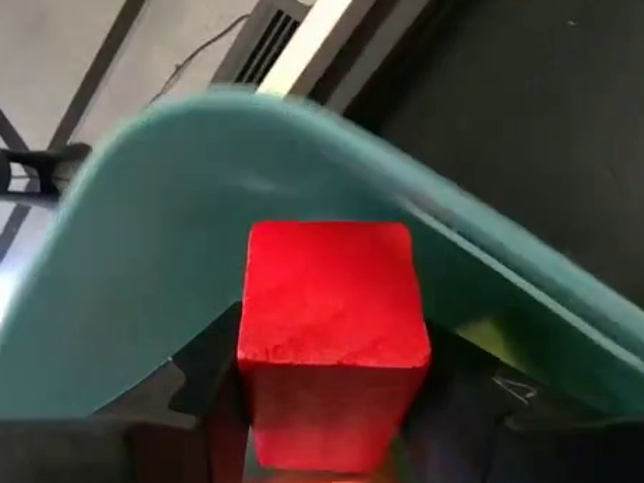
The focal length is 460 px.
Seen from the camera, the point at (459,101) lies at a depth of one hundred twenty-nine millimetres.
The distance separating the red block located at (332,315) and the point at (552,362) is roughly seventy-three millimetres.
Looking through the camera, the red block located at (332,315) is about seventy-six millimetres away.
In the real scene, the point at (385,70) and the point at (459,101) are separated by twenty-four millimetres, point to point.
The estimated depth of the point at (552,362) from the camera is one hundred twenty millimetres.
